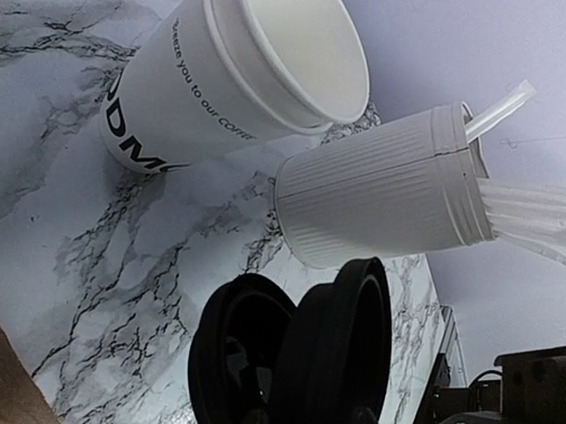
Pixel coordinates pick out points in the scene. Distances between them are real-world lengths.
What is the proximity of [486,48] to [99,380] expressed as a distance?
0.601 metres

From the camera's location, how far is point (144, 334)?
7.47 inches

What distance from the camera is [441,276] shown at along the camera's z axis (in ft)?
2.117

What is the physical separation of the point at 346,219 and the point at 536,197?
13.2cm

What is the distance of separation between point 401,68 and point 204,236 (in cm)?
46.2

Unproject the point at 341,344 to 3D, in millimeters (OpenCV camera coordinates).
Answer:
(14, 32, 87)

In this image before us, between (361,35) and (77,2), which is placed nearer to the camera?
(77,2)

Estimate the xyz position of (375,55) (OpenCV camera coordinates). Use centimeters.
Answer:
(14.6, -25.3, 56.6)

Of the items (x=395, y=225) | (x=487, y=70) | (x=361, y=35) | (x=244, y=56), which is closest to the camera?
(x=244, y=56)

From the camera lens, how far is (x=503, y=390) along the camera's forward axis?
131 mm

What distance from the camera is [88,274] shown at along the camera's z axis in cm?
17.3

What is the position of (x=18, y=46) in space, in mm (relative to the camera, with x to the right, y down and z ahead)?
(-142, -89, 157)

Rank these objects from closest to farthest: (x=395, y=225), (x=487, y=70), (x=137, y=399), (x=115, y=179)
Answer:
1. (x=137, y=399)
2. (x=115, y=179)
3. (x=395, y=225)
4. (x=487, y=70)

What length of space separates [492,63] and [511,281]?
1.220 feet

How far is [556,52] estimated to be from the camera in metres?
0.421

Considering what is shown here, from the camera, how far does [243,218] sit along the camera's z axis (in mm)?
272

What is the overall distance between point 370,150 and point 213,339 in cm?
19.1

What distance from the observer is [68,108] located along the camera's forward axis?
0.179 m

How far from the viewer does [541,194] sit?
0.188 meters

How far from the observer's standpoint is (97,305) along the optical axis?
17.3cm

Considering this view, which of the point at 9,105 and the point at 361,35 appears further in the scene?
the point at 361,35

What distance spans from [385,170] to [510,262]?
0.470m

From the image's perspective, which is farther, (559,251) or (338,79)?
(559,251)
